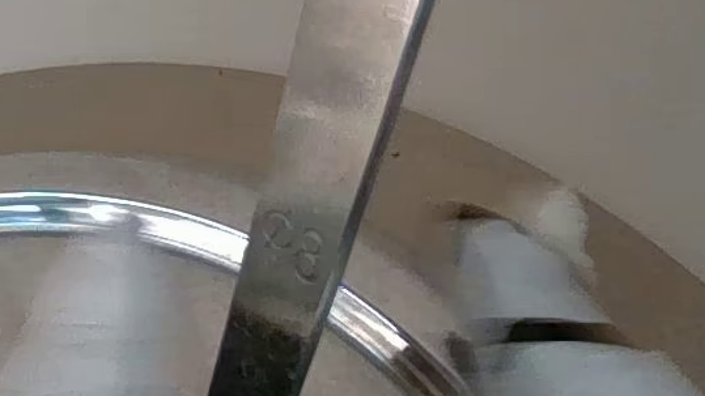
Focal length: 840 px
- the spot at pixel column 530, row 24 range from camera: 18.2 cm
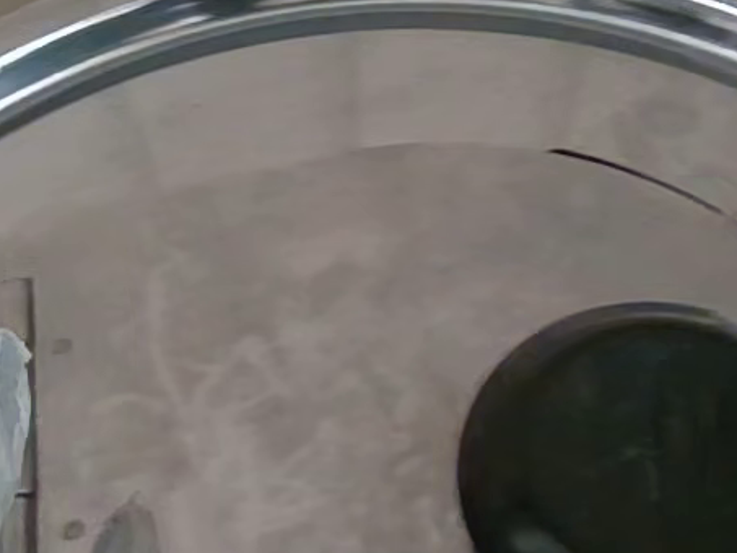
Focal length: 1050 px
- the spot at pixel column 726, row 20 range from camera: 18.1 cm
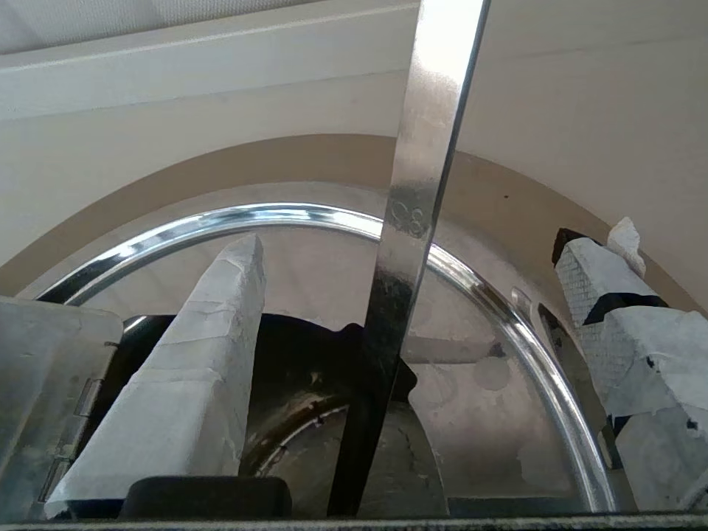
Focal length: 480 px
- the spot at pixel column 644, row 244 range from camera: 13.8 cm
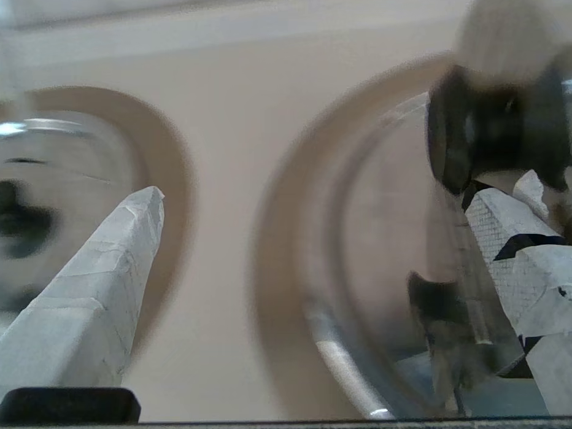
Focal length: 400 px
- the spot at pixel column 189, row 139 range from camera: 28.4 cm
